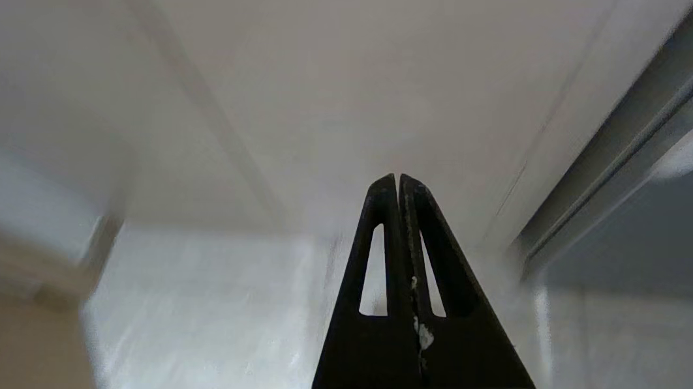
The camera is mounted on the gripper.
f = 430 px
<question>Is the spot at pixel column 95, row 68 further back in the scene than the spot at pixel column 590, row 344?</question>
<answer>no</answer>
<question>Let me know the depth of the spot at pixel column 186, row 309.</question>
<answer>about 103.3 cm</answer>
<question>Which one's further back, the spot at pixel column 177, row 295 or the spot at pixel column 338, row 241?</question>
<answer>the spot at pixel column 177, row 295</answer>
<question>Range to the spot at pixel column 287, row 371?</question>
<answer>about 94.7 cm</answer>
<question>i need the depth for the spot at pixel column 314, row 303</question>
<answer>about 99.0 cm</answer>
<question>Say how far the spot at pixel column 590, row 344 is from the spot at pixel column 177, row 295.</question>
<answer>about 93.7 cm</answer>
